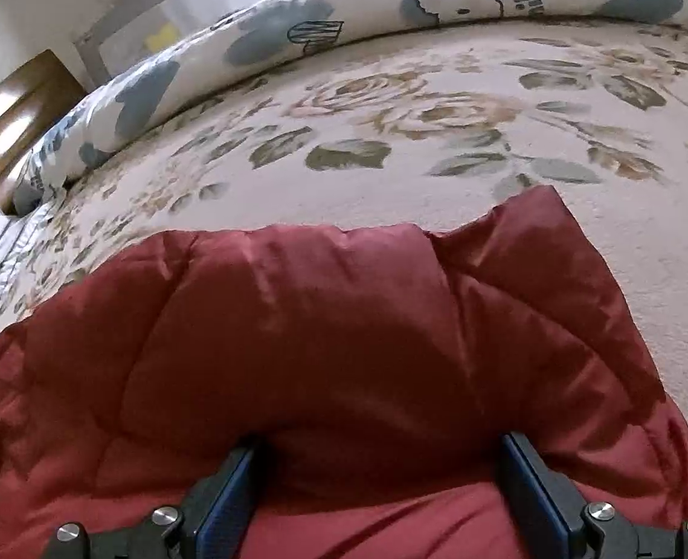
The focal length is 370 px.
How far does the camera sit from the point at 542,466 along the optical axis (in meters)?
0.078

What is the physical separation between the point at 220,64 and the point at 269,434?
0.715m

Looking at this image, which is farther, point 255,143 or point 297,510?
point 255,143

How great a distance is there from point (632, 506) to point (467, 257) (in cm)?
9.3

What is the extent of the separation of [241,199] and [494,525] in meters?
0.312

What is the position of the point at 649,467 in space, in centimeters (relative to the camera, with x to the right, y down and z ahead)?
(9.1, 5.3, 7.2)

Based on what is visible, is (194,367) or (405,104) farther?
(405,104)

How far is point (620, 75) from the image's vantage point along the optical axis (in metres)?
0.293

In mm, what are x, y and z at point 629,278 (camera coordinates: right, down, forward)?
(145, -7, 151)

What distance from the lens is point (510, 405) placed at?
98 millimetres

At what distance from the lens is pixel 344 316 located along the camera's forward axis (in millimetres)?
100

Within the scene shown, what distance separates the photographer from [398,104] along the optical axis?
0.348 m

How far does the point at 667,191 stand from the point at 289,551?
28.9cm

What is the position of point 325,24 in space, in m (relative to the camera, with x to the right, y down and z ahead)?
(-0.044, -0.454, 0.544)

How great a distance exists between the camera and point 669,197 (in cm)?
17.3

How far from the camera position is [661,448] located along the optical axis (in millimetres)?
74

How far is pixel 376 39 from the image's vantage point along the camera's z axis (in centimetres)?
55.8

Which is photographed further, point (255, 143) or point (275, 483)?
point (255, 143)

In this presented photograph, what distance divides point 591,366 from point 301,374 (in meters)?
0.087

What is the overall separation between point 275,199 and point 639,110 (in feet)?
1.140

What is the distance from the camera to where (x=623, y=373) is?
0.288ft
